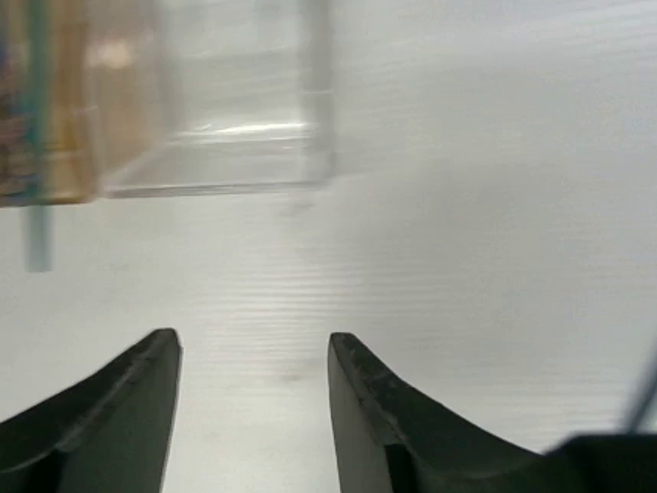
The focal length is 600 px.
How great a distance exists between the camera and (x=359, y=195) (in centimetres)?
26.3

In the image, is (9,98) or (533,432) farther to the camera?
(533,432)

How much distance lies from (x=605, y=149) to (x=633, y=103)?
1.9 centimetres

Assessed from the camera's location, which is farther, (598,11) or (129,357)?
(598,11)

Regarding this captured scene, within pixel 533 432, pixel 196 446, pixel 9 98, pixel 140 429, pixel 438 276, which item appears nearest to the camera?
pixel 140 429

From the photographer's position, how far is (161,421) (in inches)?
5.14

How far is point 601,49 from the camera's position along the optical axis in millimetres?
236

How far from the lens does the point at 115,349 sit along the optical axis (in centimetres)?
30.1

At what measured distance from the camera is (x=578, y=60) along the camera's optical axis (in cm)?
23.8

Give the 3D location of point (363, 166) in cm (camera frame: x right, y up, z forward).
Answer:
(1.4, 3.4, 25.8)

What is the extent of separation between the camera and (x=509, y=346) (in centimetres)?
28.4

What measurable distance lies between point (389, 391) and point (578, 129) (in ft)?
0.606

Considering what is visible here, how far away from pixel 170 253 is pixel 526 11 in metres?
0.180

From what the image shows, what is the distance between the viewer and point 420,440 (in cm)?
7.9

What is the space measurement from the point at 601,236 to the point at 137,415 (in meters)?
0.219

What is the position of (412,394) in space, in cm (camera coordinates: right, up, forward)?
(1.4, -2.5, 10.0)

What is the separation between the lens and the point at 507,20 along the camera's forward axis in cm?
23.5

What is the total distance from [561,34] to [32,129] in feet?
0.645

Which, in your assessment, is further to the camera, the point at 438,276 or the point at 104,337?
the point at 104,337

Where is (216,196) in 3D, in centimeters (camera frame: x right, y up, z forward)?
(-5.1, 2.2, 26.8)

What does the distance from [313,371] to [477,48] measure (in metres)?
0.163

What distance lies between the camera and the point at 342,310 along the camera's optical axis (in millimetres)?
283

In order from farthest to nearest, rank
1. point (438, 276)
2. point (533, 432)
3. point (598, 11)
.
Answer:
point (533, 432) → point (438, 276) → point (598, 11)
